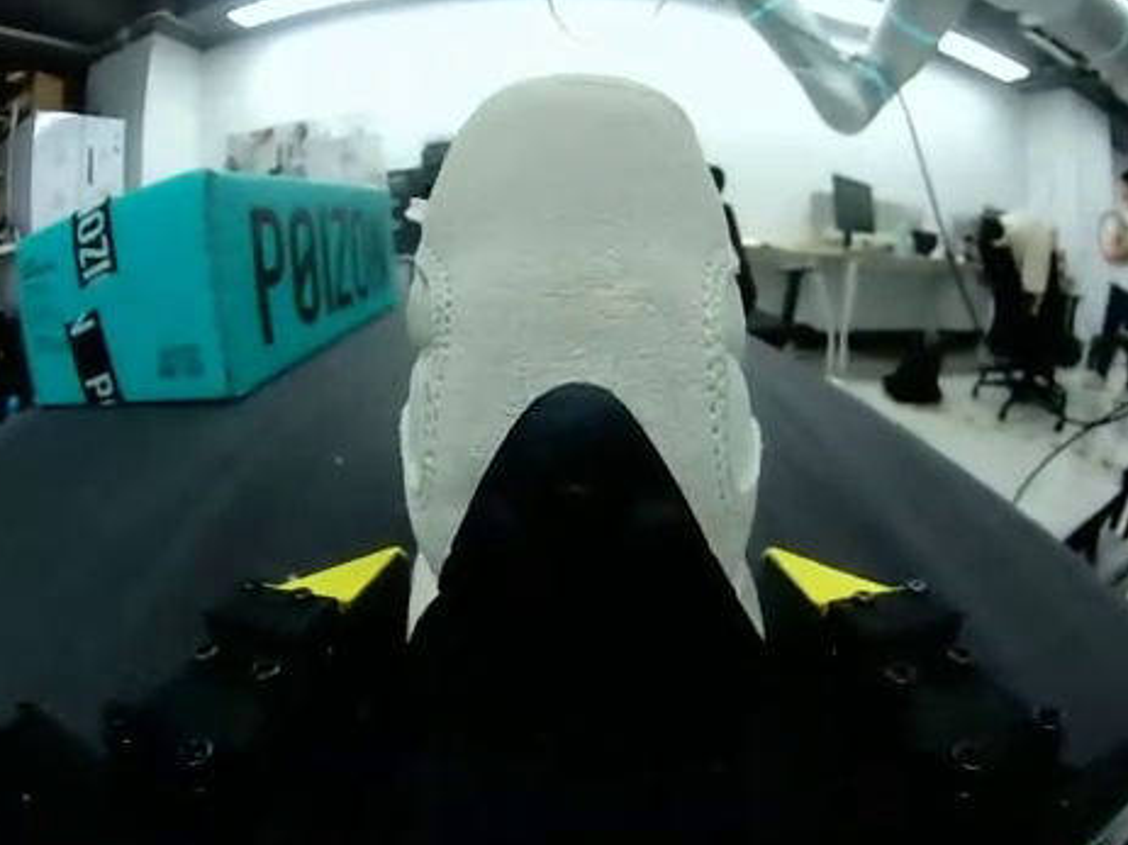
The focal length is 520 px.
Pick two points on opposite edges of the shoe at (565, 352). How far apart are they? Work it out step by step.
True span: about 4.9 cm
Edge pixels: (419, 354), (743, 350)
Span in pixels = sqrt((743 - 419)^2 + (354 - 350)^2) = 324 px
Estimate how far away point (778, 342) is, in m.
2.130
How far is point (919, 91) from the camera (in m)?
2.923
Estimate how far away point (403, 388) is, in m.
0.320
